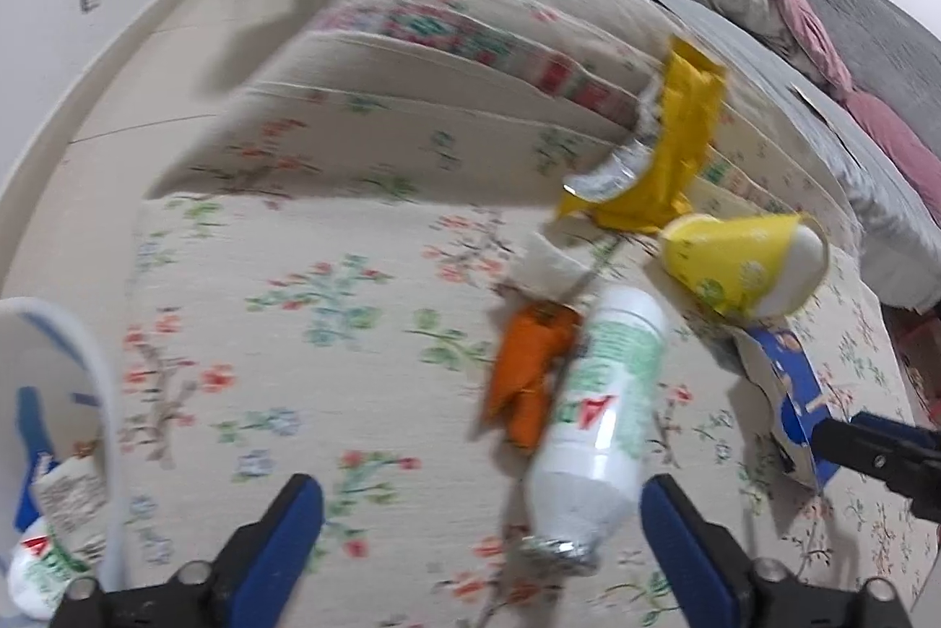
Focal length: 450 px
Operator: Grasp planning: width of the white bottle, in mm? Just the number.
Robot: 33
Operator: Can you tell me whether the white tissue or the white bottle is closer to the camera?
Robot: white bottle
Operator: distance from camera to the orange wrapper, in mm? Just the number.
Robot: 163
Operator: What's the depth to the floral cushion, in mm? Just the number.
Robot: 155
